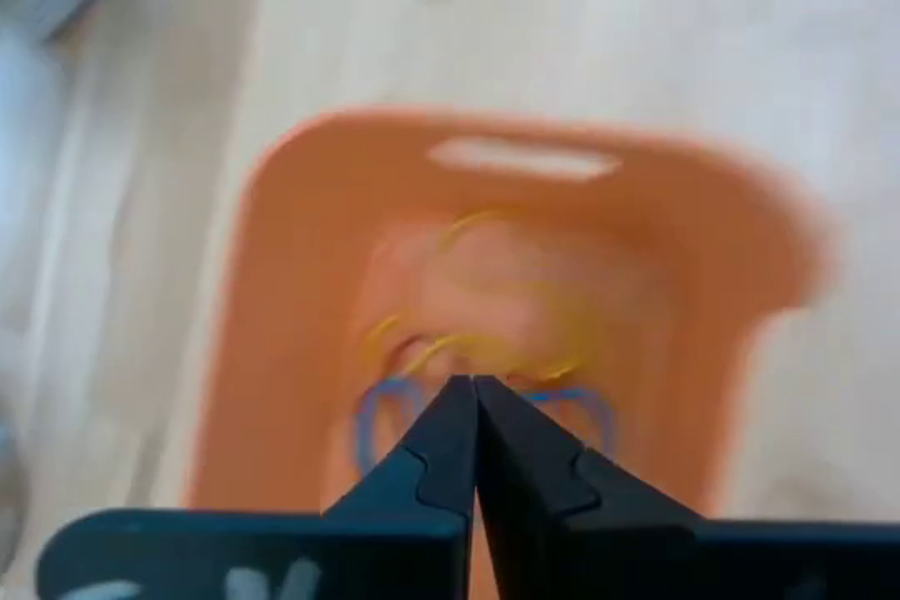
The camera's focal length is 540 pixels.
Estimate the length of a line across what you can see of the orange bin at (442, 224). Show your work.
Real size: about 14.6 cm
Edges: (226, 305), (752, 333)
Size in the image = sqrt((752 - 226)^2 + (333 - 305)^2) = 527 px
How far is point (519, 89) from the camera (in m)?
0.210
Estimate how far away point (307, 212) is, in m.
0.170
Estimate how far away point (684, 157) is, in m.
0.124
